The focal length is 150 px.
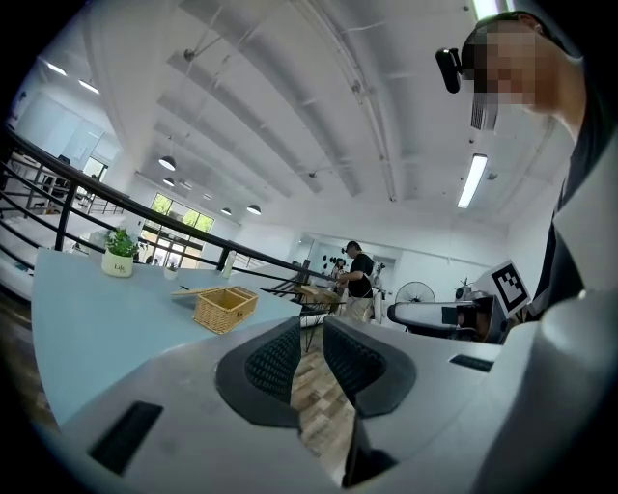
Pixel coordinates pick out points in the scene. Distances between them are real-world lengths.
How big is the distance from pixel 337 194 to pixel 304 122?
8.794 feet

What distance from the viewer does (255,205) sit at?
4.87 meters

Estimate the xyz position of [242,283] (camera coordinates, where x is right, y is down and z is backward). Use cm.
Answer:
(-54.5, 29.9, -106.8)

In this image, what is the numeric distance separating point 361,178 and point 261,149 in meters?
2.95

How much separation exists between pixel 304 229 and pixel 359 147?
3038 mm

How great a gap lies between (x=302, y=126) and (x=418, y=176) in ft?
8.79

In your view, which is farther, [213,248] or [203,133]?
[213,248]

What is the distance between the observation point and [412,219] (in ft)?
10.42

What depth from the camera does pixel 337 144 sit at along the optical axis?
2808mm

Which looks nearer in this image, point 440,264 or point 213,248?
point 440,264

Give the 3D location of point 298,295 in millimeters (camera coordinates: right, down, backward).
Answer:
(-211, 815, -2276)

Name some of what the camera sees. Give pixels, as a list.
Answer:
- box (224, 307)

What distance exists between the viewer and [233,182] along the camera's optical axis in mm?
5422

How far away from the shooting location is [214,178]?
5095mm

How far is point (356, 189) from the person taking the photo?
4.14 meters

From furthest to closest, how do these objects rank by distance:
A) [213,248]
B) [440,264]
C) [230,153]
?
1. [213,248]
2. [230,153]
3. [440,264]

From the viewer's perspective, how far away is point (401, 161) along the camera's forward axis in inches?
89.01

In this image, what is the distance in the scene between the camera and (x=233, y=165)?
4468mm
